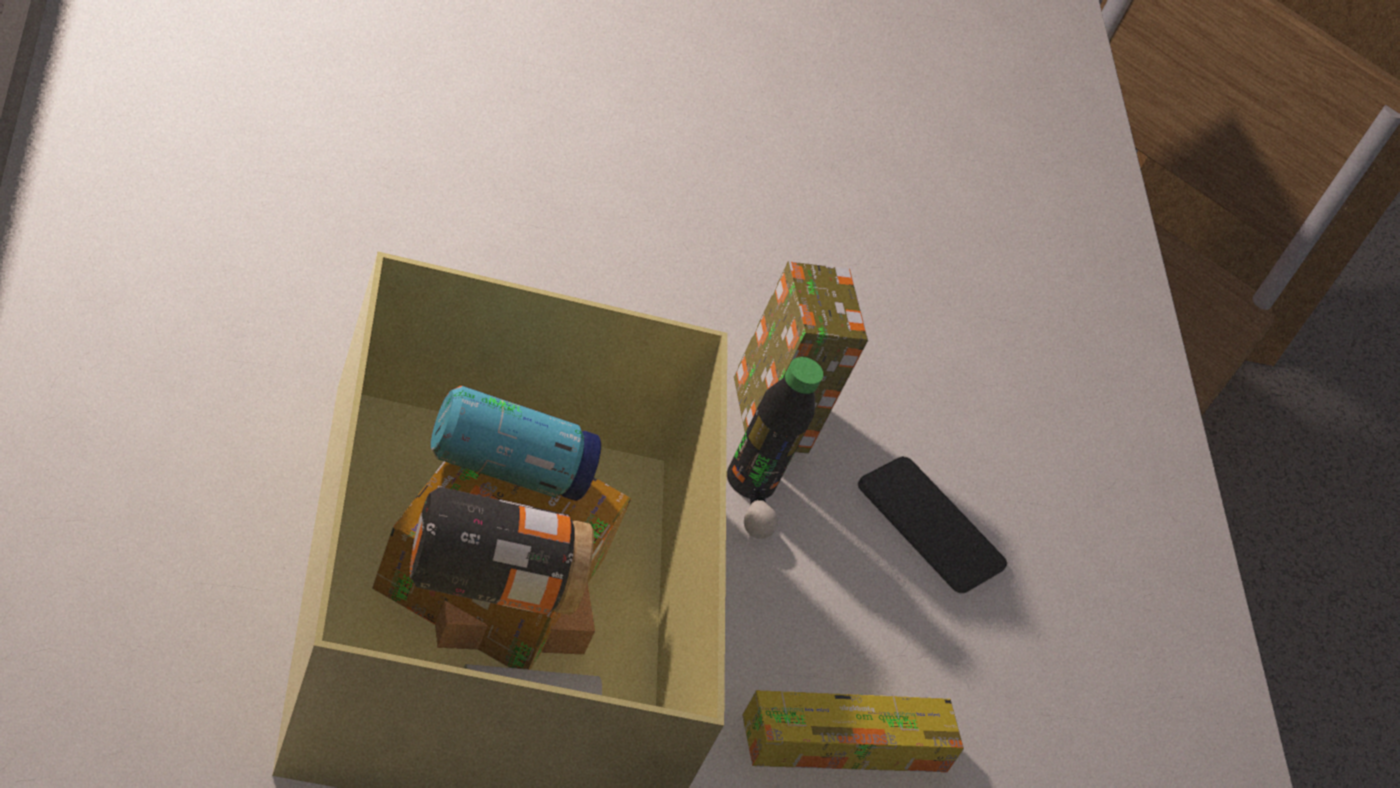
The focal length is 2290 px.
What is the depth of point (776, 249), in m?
2.28
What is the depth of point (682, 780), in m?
1.71
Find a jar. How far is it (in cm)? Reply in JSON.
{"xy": [501, 552], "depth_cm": 171.8}
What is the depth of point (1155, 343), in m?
2.37
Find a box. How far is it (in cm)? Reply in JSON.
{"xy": [805, 329], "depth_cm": 198.2}
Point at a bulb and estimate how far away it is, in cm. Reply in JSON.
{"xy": [760, 516], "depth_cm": 199.9}
